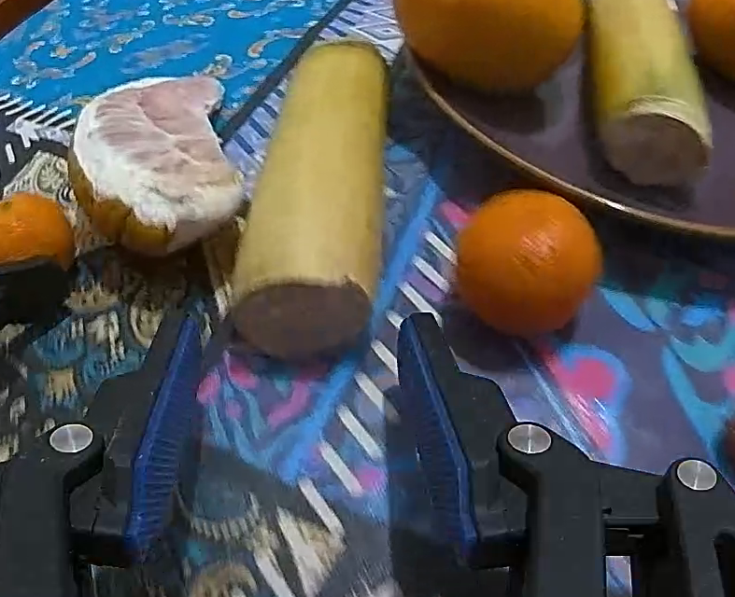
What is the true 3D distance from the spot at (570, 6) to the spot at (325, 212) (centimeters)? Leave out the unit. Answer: 10.4
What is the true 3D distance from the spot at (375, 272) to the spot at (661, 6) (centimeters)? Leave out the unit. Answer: 14.4
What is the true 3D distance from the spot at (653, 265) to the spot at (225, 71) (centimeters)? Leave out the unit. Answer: 18.5
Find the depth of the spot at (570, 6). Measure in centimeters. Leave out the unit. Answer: 15.7
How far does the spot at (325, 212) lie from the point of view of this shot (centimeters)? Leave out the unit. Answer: 13.4
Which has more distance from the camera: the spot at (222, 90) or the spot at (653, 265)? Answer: spot at (222, 90)
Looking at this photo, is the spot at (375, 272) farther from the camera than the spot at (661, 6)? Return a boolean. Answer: false
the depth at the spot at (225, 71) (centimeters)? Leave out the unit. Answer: 22.8
